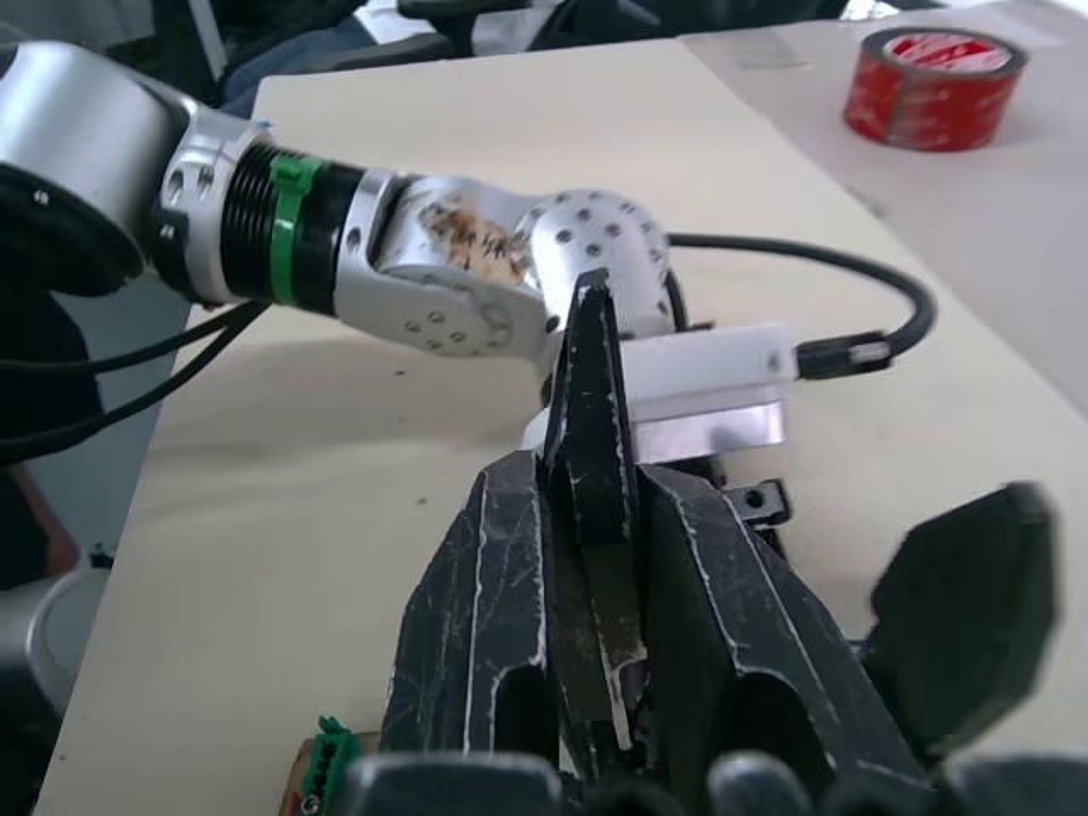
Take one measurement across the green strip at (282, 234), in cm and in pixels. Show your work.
True size ~ 4.5 cm
Endpoints: (271, 287), (299, 157)
Apparent size = sqrt((299 - 271)**2 + (287 - 157)**2) = 133 px
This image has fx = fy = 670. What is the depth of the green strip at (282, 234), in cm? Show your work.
Distance = focal length * true size / apparent size = 670 * 4.5 / 133 = 22.7 cm
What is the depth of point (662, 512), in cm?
8.0
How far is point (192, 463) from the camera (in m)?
0.262
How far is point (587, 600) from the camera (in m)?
0.084
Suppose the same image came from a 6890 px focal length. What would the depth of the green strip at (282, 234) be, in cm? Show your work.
Distance = focal length * true size / apparent size = 6890 * 4.5 / 133 = 233.1 cm
